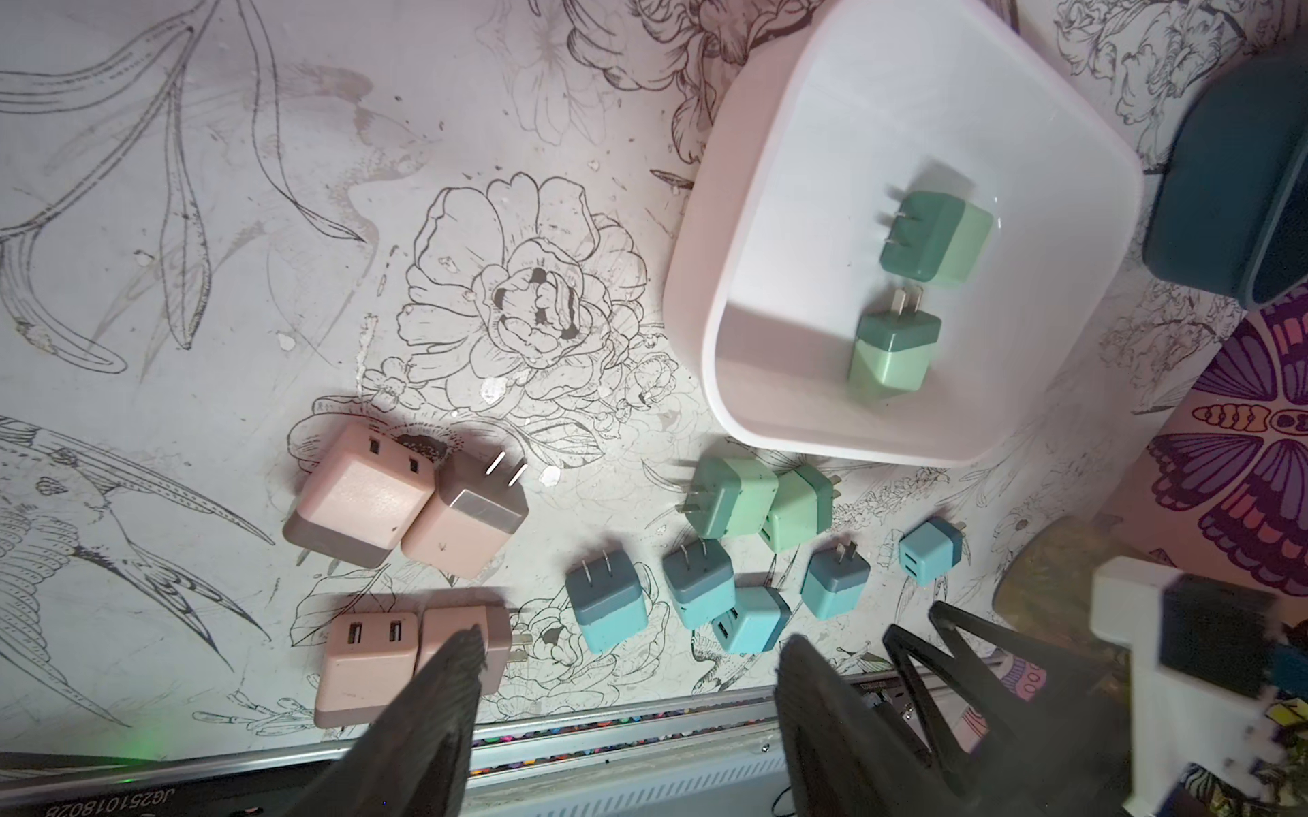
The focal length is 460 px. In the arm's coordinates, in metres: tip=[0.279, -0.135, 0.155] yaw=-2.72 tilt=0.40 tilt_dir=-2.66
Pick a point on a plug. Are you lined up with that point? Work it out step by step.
Plug: at (370, 486)
Where the gripper would land: (511, 385)
Error right in the picture ≈ -0.062 m
Error up in the picture ≈ -0.021 m
Picture right, in the arm's axes = (cos(yaw), sin(yaw)) = (cos(-2.72), sin(-2.72)) = (-0.912, -0.409)
Picture up, in the arm's axes = (-sin(yaw), cos(yaw)) = (0.409, -0.912)
Move = error right × picture right + error up × picture up = -0.062 × (-0.912, -0.409) + (-0.021) × (0.409, -0.912) = (0.048, 0.045) m
New position = tip + move = (0.279, -0.135) + (0.048, 0.045) = (0.327, -0.090) m
Length of the move = √(0.048² + 0.045²) = 0.066 m
Lined up (within 0.02 m)? 0.066 ≥ 0.02, so no
